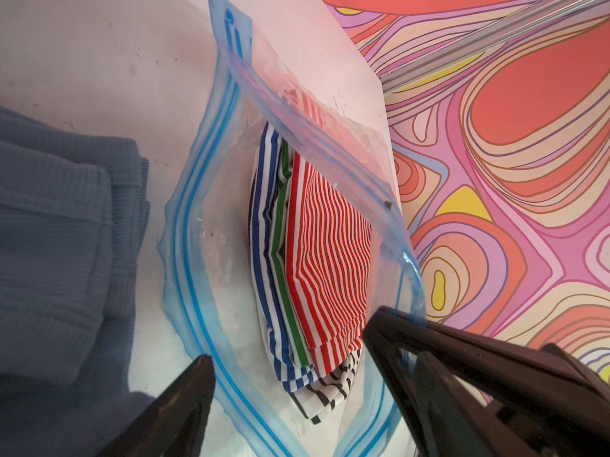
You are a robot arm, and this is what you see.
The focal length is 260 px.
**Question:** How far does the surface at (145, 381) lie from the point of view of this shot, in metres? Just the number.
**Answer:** 0.126

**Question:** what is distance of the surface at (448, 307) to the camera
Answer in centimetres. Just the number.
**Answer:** 61.8

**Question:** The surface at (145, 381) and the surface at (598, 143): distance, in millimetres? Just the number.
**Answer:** 750

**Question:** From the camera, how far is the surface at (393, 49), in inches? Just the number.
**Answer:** 22.2

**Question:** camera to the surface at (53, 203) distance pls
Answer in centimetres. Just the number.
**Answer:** 8.5

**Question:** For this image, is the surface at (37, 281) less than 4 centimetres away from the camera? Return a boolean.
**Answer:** false

